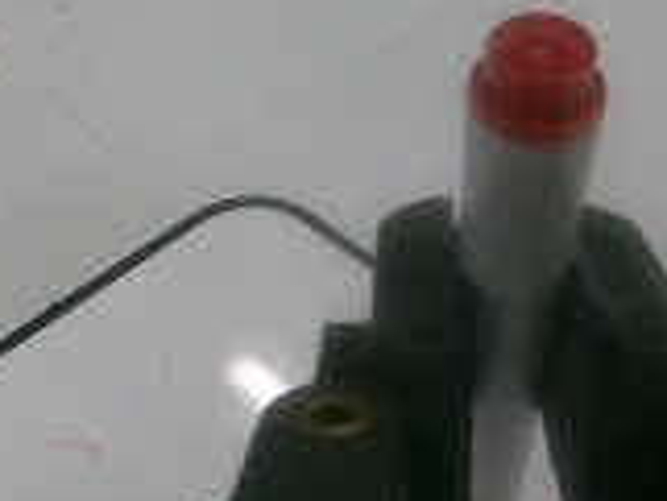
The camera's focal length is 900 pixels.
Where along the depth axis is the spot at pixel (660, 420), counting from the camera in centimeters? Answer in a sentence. Measured from the camera, the spot at pixel (660, 420) is 7.3 cm away.
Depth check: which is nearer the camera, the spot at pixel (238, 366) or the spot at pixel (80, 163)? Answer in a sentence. Depth-wise, of the spot at pixel (238, 366) and the spot at pixel (80, 163), the nearer is the spot at pixel (238, 366).
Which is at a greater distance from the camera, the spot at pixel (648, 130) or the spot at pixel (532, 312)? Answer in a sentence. Ranking the spot at pixel (648, 130) and the spot at pixel (532, 312) by depth, the farther comes out as the spot at pixel (648, 130).
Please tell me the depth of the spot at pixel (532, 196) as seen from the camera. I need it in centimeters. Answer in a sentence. The camera sees the spot at pixel (532, 196) at a depth of 7.9 cm.
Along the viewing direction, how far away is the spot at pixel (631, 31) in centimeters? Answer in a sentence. Relative to the camera, the spot at pixel (631, 31) sits at a depth of 28.3 cm.
